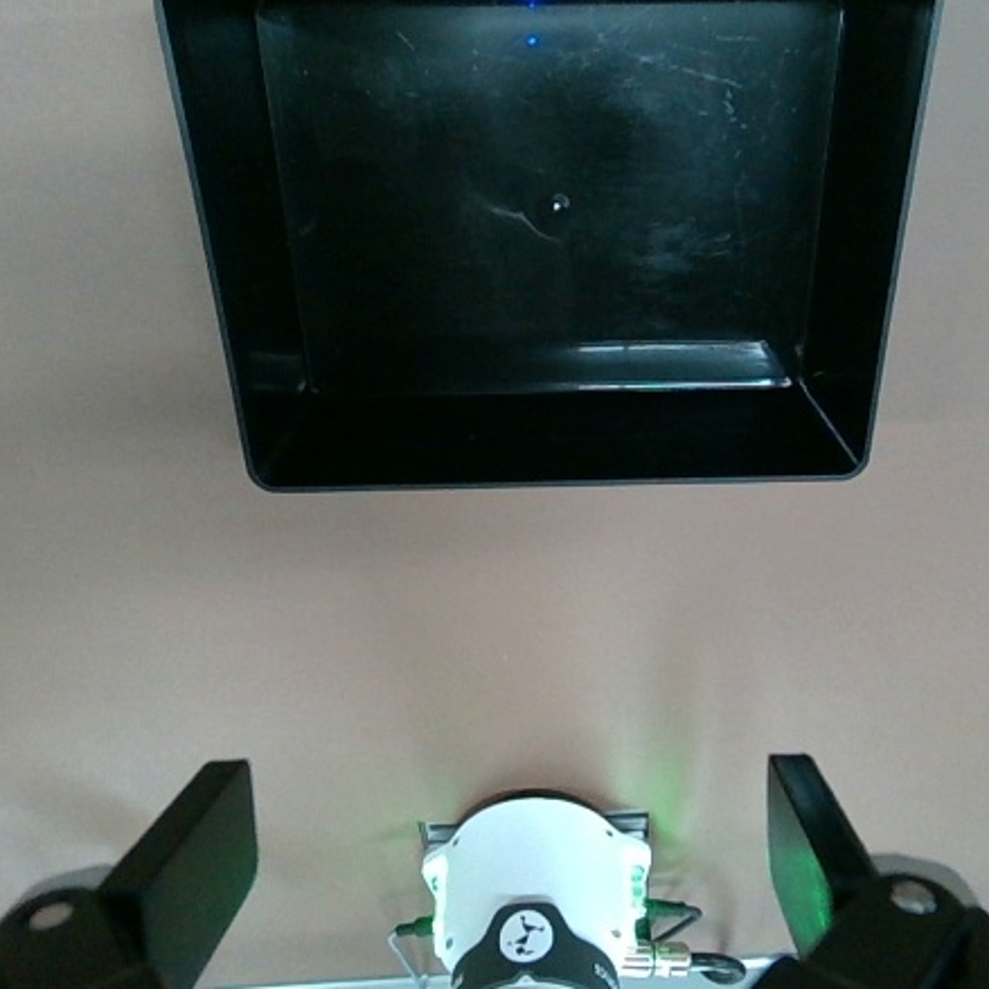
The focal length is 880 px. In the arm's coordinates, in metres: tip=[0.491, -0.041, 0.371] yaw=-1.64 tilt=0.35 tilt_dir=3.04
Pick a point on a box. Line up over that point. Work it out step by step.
Box: pixel (550, 221)
Spot straight below the gripper: (549, 261)
Error right in the image ≈ 0.000 m
Error up in the image ≈ 0.023 m
Image right, in the arm's axes = (cos(yaw), sin(yaw)) = (cos(-1.64), sin(-1.64)) = (-0.069, -0.998)
Image up, in the arm's axes = (-sin(yaw), cos(yaw)) = (0.998, -0.069)
Move = error right · image right + error up · image up = 0.000 · (-0.069, -0.998) + 0.023 · (0.998, -0.069) = (0.023, -0.002) m
Target = tip + move = (0.491, -0.041) + (0.023, -0.002) = (0.514, -0.043) m
Length of the move = √(0.023² + (-0.002)²) = 0.023 m
Lined up before the move (within 0.02 m)? 0.023 ≥ 0.02, so no
